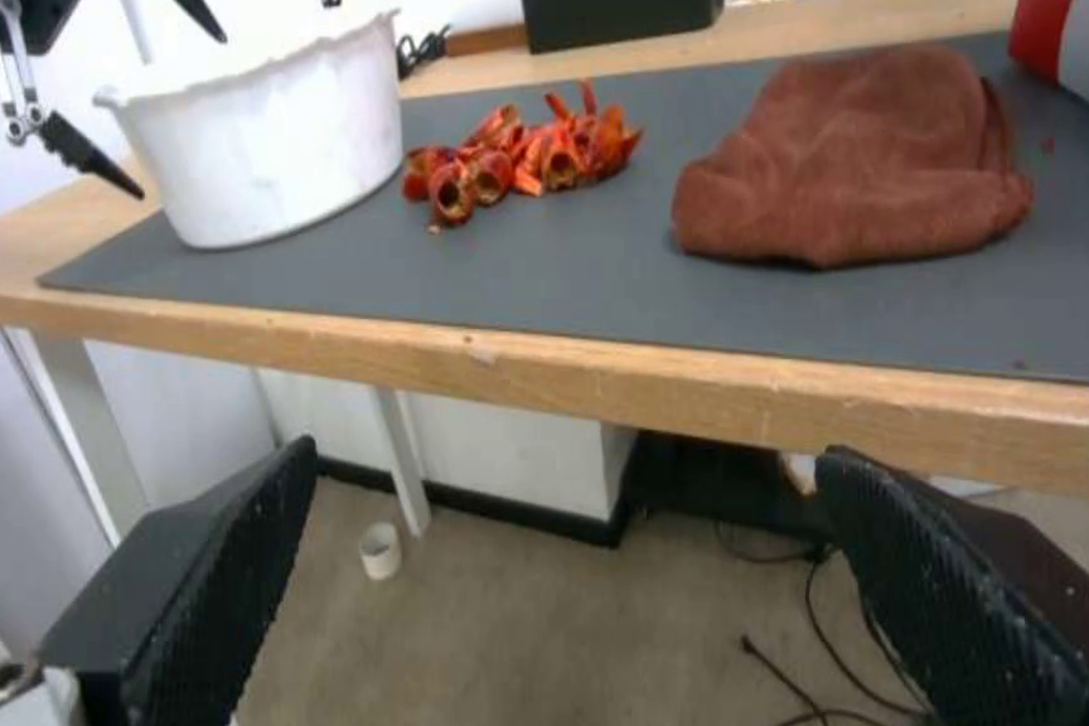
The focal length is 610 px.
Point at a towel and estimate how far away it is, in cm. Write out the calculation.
Pixel: (852, 164)
Edge pixels: (680, 177), (1010, 140)
Size in pixels = √((1010 − 680)² + (177 − 140)²) = 332 px
True size ≈ 16.6 cm
Depth = focal length × true size ÷ size in pixels = 610 × 16.6 ÷ 332 = 30.5 cm
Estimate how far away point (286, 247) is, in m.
0.43
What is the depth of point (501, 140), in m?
0.45
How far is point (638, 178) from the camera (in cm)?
38.6
